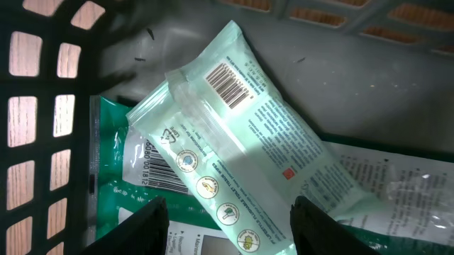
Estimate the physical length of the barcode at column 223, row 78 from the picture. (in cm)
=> 2.4 cm.
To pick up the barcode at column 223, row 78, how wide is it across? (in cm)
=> 1.4 cm.
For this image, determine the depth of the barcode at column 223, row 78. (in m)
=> 0.128 m.
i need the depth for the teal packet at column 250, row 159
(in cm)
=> 12.7 cm.
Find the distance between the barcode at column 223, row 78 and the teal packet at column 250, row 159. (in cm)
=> 4.7 cm.
